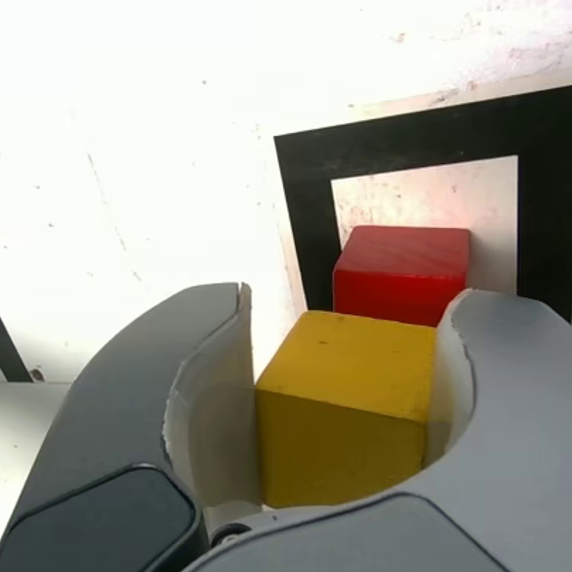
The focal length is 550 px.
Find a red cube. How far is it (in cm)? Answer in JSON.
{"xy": [402, 275], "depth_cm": 16.9}
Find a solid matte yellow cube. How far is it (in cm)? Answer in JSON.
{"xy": [333, 446], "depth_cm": 12.1}
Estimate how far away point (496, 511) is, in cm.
6.0
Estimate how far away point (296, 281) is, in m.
0.225
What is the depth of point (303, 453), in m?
0.125
